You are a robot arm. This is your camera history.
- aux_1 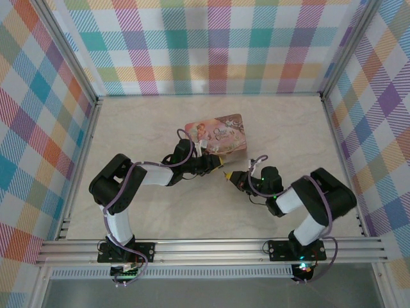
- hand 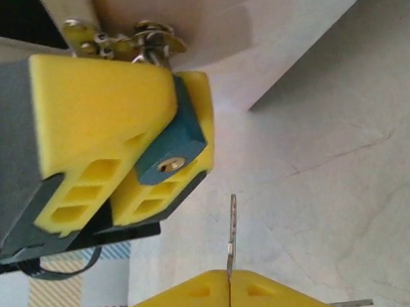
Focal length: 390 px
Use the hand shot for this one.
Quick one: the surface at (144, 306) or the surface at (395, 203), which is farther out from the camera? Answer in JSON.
{"value": "surface at (395, 203)"}

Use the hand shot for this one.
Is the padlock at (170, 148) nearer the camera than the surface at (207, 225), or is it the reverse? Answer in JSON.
{"value": "padlock at (170, 148)"}

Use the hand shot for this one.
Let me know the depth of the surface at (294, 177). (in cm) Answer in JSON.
{"value_cm": 19.3}

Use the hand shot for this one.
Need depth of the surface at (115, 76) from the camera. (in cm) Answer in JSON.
{"value_cm": 10.5}

